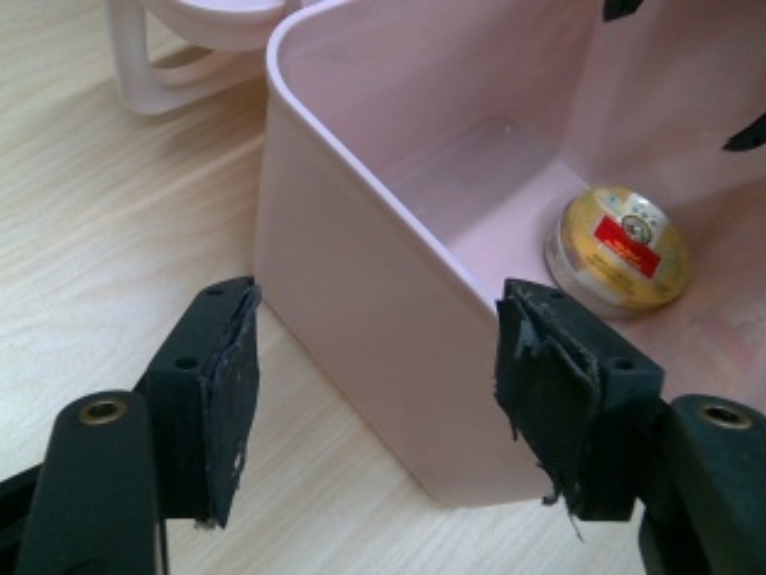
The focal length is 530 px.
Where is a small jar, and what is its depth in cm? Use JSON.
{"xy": [615, 248], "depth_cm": 27.0}
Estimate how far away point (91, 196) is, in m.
0.26
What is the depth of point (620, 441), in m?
0.07
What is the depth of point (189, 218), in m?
0.26
